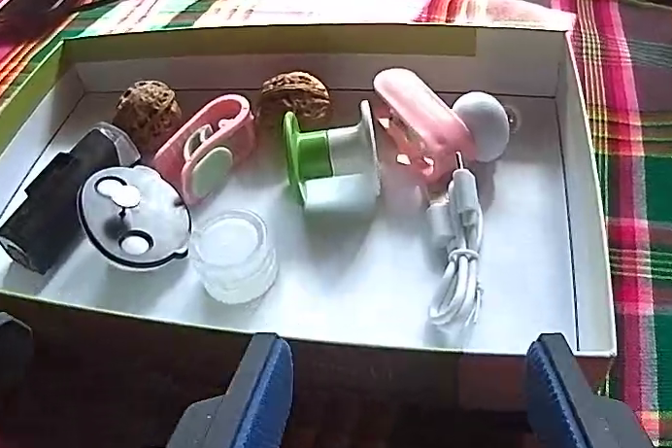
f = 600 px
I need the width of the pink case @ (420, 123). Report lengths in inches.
1.0
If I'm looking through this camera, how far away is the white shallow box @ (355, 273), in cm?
19.8
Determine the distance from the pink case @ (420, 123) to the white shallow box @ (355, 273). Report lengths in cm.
5.8
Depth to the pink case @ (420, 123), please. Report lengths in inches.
8.4
